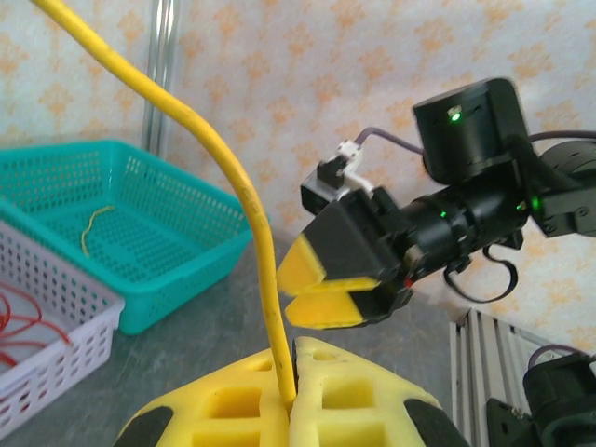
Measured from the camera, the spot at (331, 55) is 620 millimetres away.
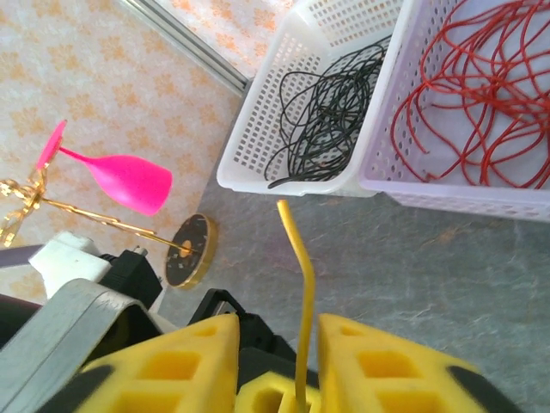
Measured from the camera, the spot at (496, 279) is 297 millimetres away.
